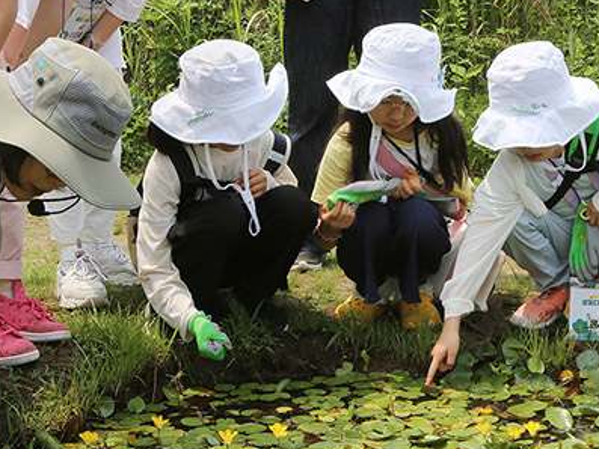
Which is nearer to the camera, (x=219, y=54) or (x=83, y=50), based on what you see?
(x=83, y=50)

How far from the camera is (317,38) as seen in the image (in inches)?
151

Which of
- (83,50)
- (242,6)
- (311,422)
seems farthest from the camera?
(242,6)

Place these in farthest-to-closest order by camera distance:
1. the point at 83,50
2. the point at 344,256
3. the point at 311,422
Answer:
1. the point at 344,256
2. the point at 311,422
3. the point at 83,50

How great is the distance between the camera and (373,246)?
3.30m

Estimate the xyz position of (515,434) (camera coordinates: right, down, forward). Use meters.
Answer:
(0.50, 0.48, 2.59)

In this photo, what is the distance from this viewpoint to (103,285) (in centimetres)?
365

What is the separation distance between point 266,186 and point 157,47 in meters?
2.55

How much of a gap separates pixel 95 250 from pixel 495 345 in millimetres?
1362

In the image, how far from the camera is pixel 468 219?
324 centimetres

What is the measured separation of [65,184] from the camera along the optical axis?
2.33 metres

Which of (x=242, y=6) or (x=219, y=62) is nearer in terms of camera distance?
(x=219, y=62)

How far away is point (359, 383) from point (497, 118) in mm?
824

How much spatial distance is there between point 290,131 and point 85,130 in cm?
171

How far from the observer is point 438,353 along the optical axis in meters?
3.01

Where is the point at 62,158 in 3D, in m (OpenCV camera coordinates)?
(-0.48, -0.13, 2.30)

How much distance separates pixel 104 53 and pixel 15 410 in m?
1.22

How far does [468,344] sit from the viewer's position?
10.8ft

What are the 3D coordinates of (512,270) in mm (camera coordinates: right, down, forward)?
(749, 162, 3954)

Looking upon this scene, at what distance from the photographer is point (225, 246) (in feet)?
10.7

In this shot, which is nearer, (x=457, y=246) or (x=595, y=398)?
(x=595, y=398)

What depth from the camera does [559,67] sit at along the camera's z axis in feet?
9.83

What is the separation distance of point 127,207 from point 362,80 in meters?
0.94
